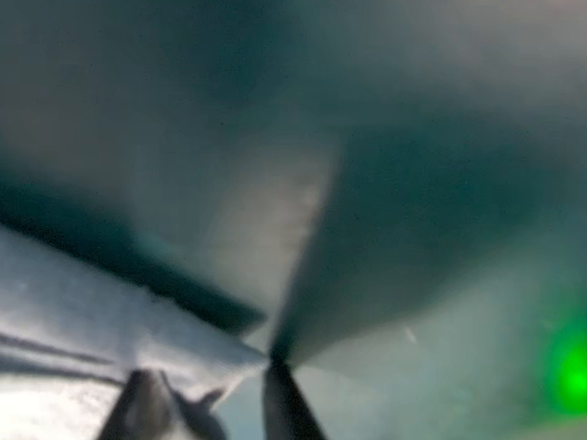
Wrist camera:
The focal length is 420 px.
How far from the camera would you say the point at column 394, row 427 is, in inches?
Roughly 4.4 inches.

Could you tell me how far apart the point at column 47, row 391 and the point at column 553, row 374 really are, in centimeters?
Roughly 10.2 centimeters.

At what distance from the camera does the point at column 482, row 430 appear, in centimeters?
Roughly 11.0 centimeters.

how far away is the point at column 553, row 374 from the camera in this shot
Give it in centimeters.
Roughly 9.4 centimeters.

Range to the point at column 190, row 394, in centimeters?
Roughly 9.5 centimeters.

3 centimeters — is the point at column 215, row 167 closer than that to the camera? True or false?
False.

